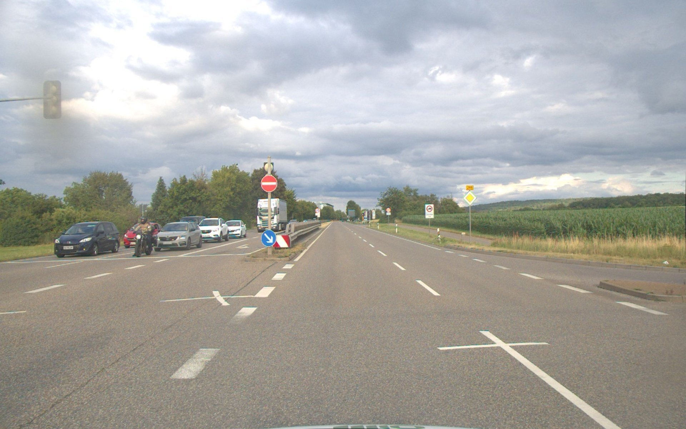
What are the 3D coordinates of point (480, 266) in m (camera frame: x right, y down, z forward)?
(4.51, 1.82, 19.68)

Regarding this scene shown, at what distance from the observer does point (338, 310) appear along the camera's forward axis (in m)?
9.95

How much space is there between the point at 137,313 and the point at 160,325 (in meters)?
1.43

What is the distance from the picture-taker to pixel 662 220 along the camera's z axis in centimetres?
3641

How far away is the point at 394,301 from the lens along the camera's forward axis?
11292 millimetres

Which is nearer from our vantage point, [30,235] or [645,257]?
[645,257]

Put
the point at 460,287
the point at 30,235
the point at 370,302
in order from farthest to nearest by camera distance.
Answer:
the point at 30,235, the point at 460,287, the point at 370,302

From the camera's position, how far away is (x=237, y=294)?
1178 centimetres

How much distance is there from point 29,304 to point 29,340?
397 centimetres

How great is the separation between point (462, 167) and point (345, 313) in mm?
24015

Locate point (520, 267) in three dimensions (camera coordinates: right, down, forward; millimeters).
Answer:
(5825, 1829, 19507)

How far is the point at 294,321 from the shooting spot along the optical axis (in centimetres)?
871

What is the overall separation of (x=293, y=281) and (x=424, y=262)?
824 centimetres

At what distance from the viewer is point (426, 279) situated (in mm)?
15067

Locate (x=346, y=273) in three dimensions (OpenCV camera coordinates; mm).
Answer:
(-79, 1702, 16575)

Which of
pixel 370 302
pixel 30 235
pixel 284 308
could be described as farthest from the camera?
pixel 30 235

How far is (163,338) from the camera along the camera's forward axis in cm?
754

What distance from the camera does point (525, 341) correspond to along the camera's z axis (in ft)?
24.5

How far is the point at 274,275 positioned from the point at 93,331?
754 centimetres

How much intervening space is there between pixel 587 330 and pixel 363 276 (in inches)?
317

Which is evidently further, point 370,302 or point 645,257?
point 645,257

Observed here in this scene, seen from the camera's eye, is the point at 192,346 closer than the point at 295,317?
Yes

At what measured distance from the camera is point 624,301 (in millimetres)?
11492
